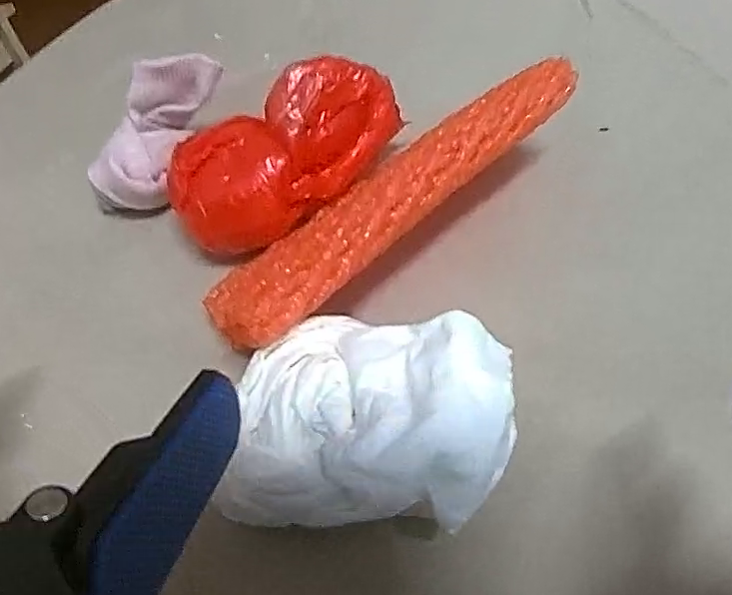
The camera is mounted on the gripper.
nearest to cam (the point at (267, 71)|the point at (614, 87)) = The point at (614, 87).
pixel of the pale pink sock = (149, 135)
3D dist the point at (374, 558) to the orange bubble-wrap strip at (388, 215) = 9.0 centimetres.
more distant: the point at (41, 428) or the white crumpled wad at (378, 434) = The point at (41, 428).
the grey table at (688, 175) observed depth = 20.2 centimetres.
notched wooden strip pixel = Not in this picture.
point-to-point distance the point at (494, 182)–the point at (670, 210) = 6.6 centimetres.
